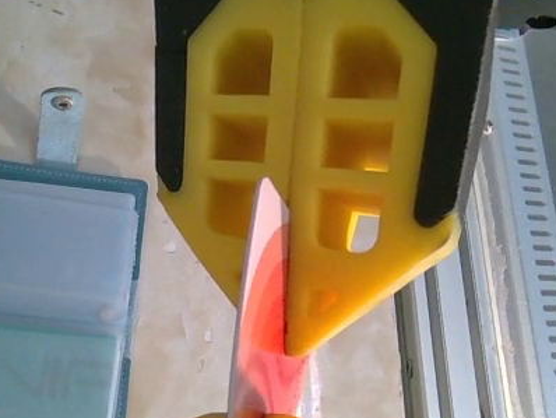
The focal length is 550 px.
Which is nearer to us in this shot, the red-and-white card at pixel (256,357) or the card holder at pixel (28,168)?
the red-and-white card
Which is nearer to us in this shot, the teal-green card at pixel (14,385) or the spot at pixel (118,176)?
the teal-green card at pixel (14,385)
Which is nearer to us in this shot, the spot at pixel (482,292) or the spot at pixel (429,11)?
the spot at pixel (429,11)
